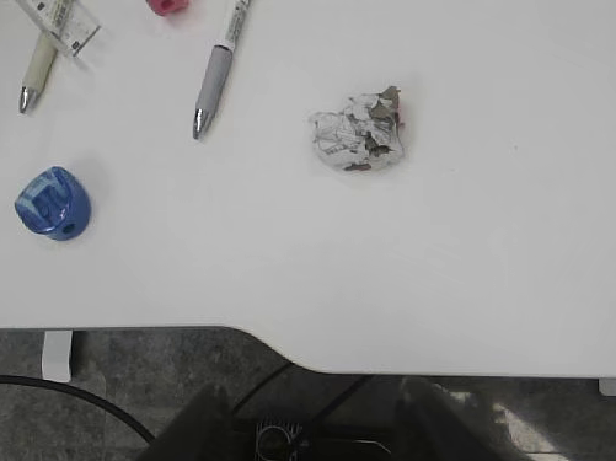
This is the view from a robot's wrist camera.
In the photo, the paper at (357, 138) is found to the right of the gripper.
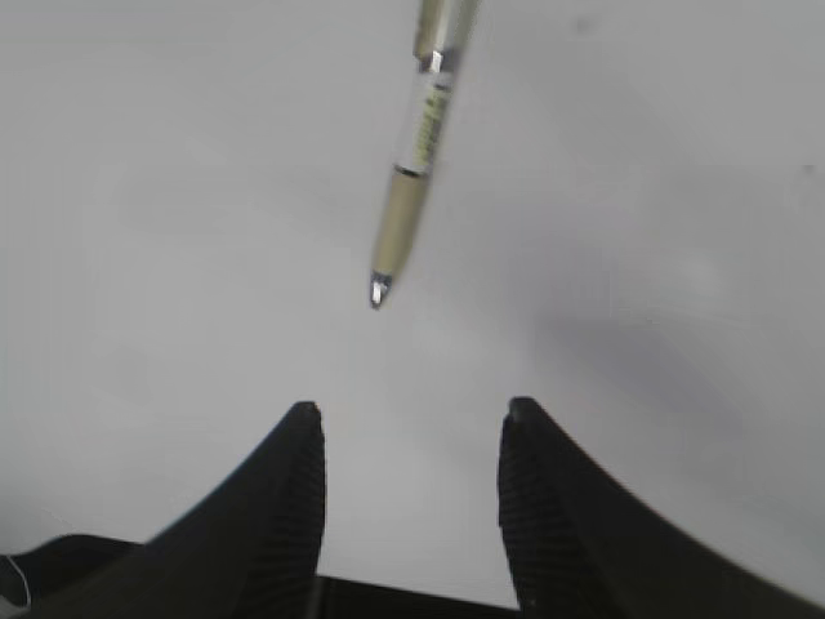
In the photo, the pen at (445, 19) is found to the right of the gripper.
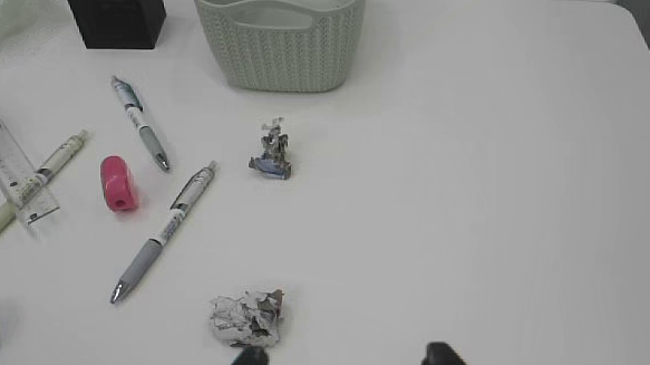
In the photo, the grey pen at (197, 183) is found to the left of the gripper.
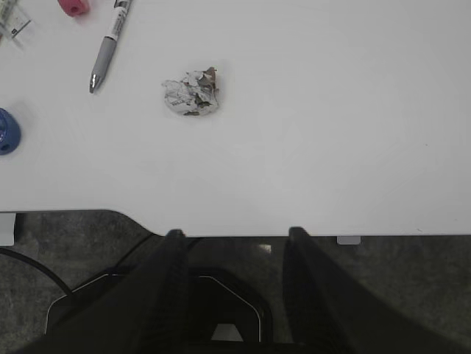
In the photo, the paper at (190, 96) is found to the left of the gripper.
